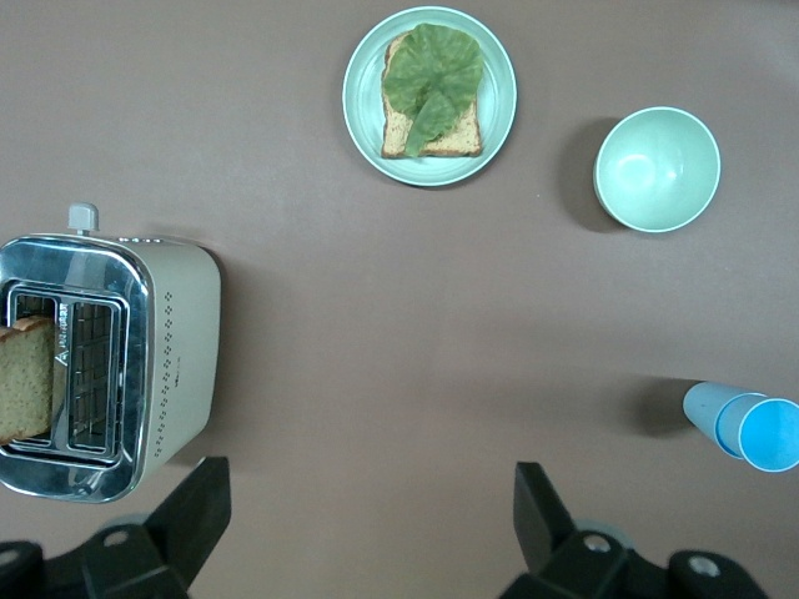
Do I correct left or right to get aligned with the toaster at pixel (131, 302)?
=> Left.
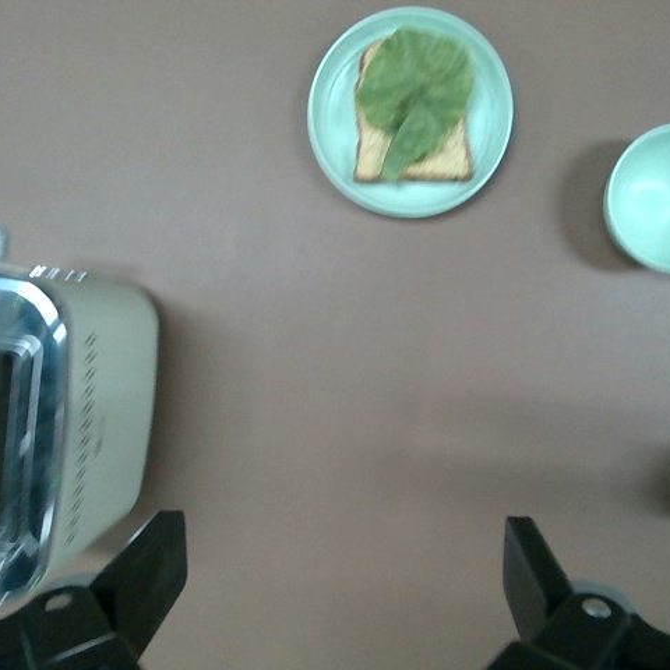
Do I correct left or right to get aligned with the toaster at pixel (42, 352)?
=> Left.
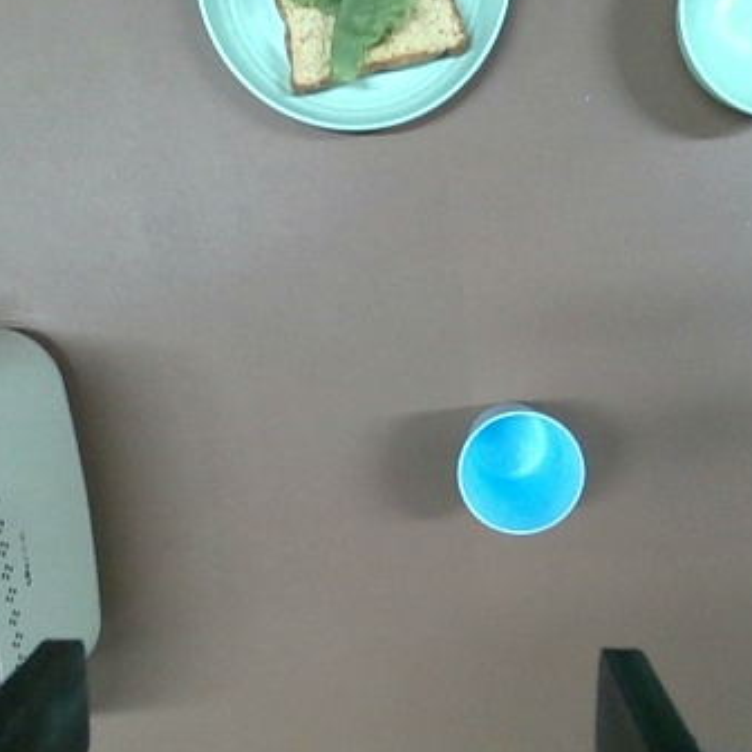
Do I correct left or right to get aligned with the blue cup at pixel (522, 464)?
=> Right.
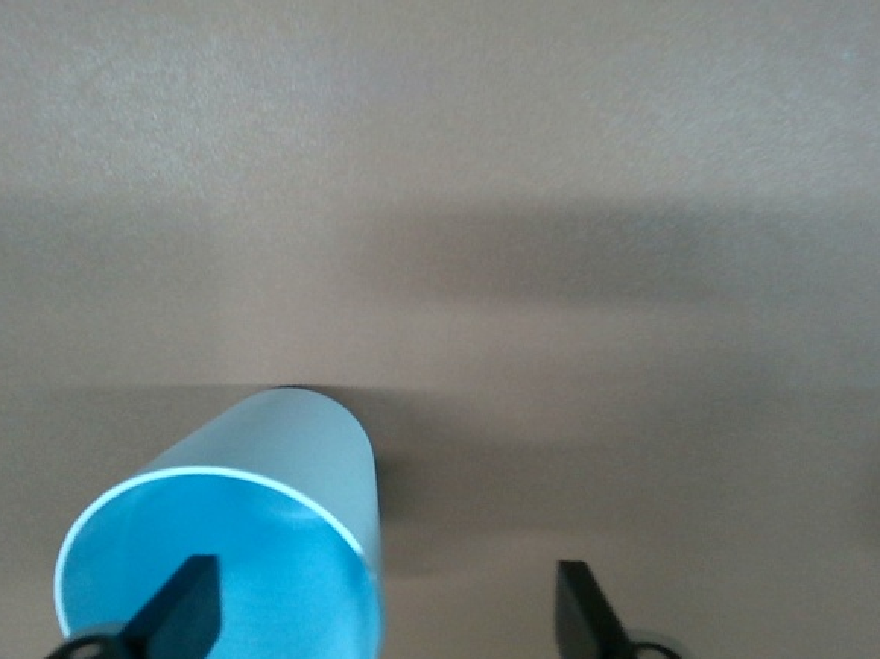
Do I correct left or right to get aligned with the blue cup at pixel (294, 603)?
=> Left.
